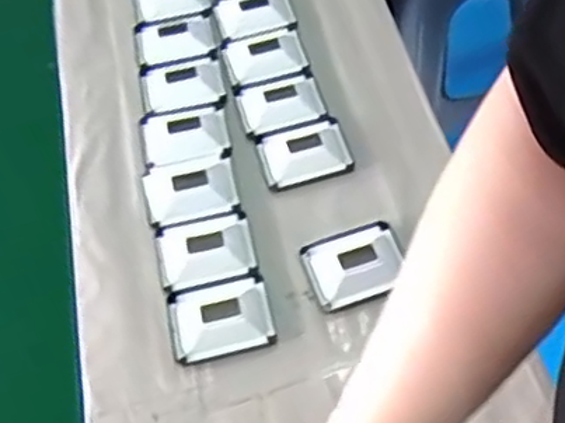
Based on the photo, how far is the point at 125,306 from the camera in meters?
0.701

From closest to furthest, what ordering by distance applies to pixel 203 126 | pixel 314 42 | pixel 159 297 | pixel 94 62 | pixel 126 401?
pixel 126 401
pixel 159 297
pixel 203 126
pixel 94 62
pixel 314 42

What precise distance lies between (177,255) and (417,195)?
21.3 centimetres

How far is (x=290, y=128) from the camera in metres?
0.799

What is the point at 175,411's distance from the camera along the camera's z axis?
2.069ft

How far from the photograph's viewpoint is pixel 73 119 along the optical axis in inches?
32.77

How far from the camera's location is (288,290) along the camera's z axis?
0.692 meters

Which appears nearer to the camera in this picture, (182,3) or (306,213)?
(306,213)

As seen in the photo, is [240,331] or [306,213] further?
[306,213]

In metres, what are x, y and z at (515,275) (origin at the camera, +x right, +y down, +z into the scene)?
(0.102, 0.028, 0.359)

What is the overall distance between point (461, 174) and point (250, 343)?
0.329 meters

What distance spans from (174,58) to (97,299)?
293mm

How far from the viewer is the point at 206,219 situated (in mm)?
739

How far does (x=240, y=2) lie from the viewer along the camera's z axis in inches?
36.34

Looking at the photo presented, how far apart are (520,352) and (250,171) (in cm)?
42.6

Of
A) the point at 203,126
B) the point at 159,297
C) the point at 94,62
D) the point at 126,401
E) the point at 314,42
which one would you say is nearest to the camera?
the point at 126,401

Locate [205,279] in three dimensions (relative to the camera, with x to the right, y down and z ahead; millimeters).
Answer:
(-63, 57, 700)

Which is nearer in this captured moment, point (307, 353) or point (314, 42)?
point (307, 353)

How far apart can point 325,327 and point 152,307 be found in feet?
0.480

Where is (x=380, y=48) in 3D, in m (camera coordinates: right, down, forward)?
(0.125, -0.206, 1.074)

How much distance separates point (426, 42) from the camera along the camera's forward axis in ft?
4.829

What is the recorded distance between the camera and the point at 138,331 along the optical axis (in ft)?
2.225

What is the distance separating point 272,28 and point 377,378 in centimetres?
57.7
